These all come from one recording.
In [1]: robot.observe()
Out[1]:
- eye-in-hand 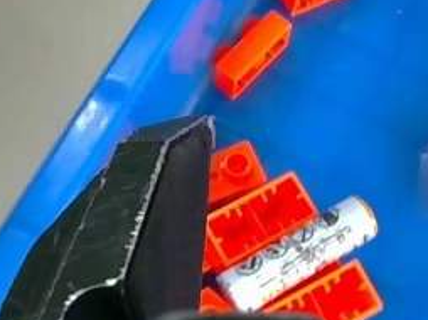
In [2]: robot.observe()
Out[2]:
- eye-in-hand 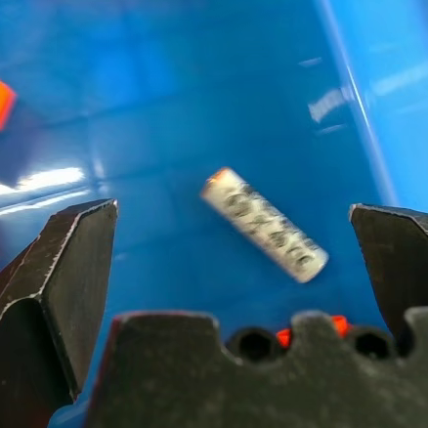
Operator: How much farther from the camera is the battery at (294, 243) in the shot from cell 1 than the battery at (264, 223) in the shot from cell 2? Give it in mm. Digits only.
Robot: 44
